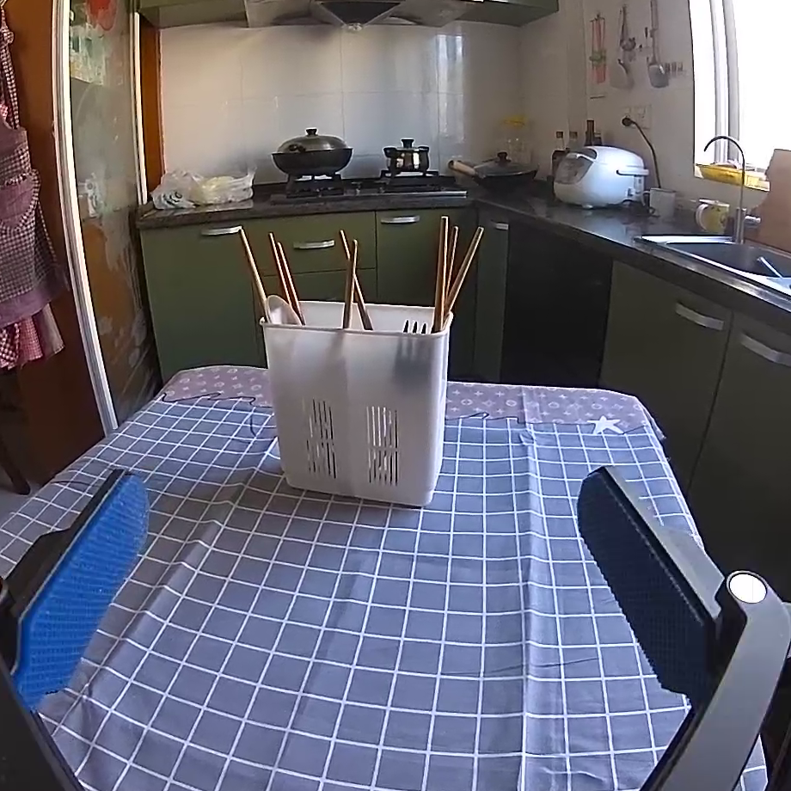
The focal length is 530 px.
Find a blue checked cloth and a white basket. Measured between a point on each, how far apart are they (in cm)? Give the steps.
Blue checked cloth: pixel (315, 686), depth ≈ 26.5 cm
White basket: pixel (358, 402), depth ≈ 40.4 cm
Gap in the image plane ≈ 15.9 cm
Depth gap = 40.4 - 26.5 = 13.9 cm
Distance = √(gap in the image plane² + depth gap²) = √(15.9² + 13.9²) = 21.1 cm
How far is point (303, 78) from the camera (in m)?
2.187
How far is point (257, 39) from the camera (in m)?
2.097
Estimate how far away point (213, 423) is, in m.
0.573
